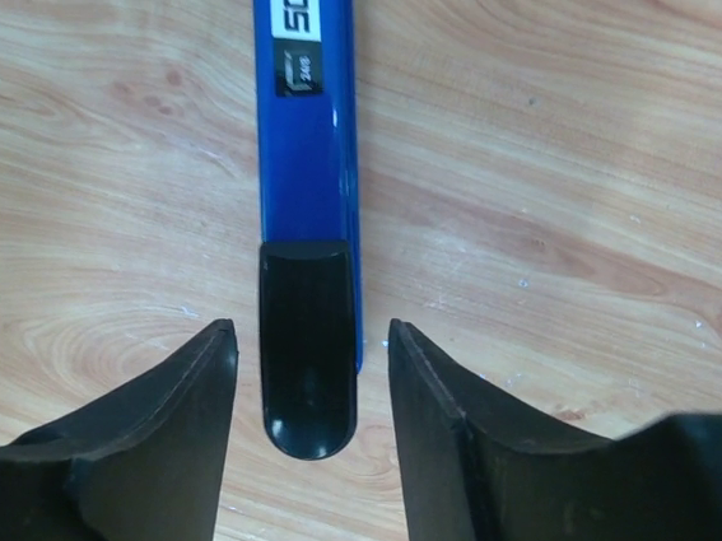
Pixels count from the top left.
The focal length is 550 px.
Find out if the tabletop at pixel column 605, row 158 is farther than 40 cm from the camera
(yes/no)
no
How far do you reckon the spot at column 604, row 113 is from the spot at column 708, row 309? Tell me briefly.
Around 8.6 cm.
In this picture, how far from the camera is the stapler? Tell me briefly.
It's 13.9 cm away.
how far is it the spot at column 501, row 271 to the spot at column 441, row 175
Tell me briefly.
I get 4.3 cm.
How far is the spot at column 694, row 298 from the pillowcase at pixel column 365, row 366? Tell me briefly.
This photo doesn't show any pillowcase.
